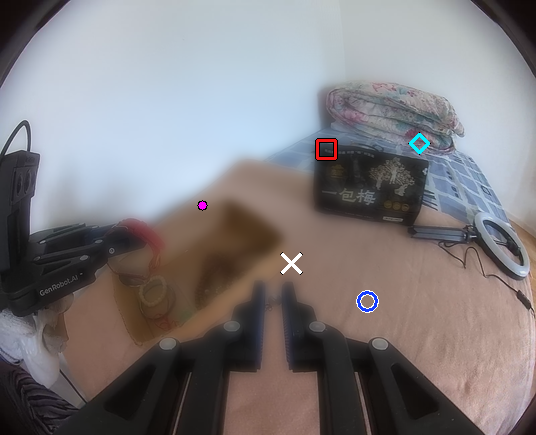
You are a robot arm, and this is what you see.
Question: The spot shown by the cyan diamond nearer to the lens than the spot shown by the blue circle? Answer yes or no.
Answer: No.

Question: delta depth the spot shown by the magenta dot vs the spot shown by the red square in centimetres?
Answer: ~12.9 cm.

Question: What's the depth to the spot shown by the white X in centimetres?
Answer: ~34.1 cm.

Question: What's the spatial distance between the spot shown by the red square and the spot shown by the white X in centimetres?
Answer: ~22.3 cm.

